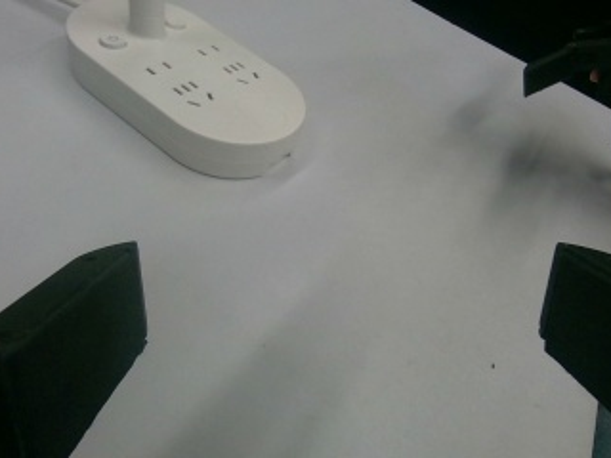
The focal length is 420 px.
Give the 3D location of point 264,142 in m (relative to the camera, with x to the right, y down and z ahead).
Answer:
(-0.024, -0.052, 0.246)

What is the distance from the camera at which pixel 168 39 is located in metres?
0.285

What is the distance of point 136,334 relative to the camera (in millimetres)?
83

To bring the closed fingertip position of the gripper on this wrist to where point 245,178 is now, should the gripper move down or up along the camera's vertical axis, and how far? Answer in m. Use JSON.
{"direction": "up", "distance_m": 0.040}

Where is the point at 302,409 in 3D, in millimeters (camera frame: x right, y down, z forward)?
(-1, 82, 189)

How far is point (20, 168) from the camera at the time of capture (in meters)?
0.226

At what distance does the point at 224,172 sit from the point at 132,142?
6.2 centimetres

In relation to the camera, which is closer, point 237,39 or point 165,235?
point 165,235

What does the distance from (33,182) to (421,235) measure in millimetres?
234

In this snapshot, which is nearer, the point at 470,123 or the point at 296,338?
the point at 296,338

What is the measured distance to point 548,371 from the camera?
0.783 feet

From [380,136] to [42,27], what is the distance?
0.882ft

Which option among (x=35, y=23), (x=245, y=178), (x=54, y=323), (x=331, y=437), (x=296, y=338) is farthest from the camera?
(x=35, y=23)

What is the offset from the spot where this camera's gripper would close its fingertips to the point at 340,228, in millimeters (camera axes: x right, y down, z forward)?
(13, -8, 150)

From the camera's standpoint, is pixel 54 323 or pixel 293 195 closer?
pixel 54 323

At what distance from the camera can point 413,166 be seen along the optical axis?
324mm

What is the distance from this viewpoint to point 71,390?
0.214 ft

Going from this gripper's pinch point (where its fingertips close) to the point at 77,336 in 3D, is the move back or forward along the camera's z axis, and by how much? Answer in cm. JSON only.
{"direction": "back", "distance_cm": 4.7}

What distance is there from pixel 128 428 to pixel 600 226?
0.373 meters

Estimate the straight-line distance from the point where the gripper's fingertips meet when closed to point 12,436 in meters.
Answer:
0.079

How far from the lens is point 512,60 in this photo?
0.507m

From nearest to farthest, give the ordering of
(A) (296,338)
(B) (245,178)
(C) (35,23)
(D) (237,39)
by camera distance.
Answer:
(A) (296,338), (B) (245,178), (C) (35,23), (D) (237,39)

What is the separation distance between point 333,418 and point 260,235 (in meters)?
0.106

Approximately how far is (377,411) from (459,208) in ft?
0.558

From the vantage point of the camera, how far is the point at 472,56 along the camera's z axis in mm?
481

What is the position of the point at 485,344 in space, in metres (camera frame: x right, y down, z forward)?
(0.104, 0.067, 0.239)

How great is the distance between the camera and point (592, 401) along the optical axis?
0.767ft
